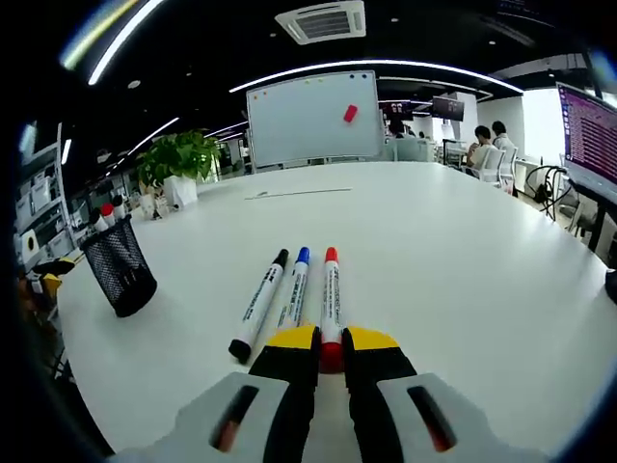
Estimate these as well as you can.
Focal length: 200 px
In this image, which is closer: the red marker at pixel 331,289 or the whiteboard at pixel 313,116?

red marker

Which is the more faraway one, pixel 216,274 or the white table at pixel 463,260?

pixel 216,274

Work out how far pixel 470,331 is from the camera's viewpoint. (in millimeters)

104

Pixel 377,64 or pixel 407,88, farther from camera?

pixel 407,88

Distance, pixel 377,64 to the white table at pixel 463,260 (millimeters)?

4775

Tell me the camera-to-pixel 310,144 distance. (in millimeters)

1246

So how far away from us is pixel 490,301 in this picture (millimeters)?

120

